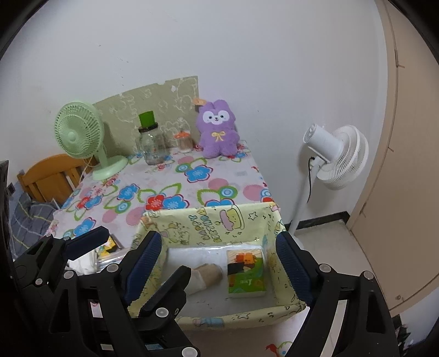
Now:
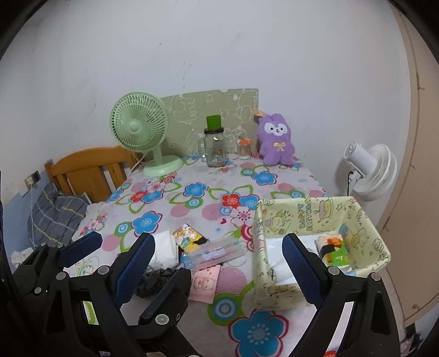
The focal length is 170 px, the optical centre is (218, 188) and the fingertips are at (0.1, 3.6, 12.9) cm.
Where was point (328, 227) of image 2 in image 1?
[246, 238]
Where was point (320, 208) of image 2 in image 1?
[223, 218]
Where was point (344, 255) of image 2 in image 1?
[254, 278]
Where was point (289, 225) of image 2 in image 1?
[189, 237]
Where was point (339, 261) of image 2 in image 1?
[245, 286]
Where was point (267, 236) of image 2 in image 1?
[171, 246]
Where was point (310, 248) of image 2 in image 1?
[217, 263]
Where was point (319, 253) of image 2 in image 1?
[226, 272]
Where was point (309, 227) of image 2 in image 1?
[216, 238]
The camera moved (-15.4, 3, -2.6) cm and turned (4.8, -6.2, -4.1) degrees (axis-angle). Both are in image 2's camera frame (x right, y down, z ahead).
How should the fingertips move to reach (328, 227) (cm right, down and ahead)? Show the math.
In image 1: (246, 238)
Lens distortion: too large to triangulate
Depth ≈ 27.8 cm
Right of the camera ≈ 21.9 cm
Down from the camera ≈ 7.7 cm
From the fingertips = (right, down, depth) − fingertips = (21.9, 7.7, 27.8) − (0.1, 3.6, 12.9) = (21.8, 4.1, 14.9) cm
Between the fingers? no
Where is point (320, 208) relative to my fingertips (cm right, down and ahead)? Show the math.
In image 1: (223, 218)
Lens distortion: too large to triangulate
Depth ≈ 26.0 cm
Right of the camera ≈ 18.3 cm
Down from the camera ≈ 3.5 cm
From the fingertips = (right, down, depth) − fingertips = (18.3, 3.5, 26.0) − (0.1, 3.6, 12.9) = (18.2, -0.1, 13.1) cm
Between the fingers? no
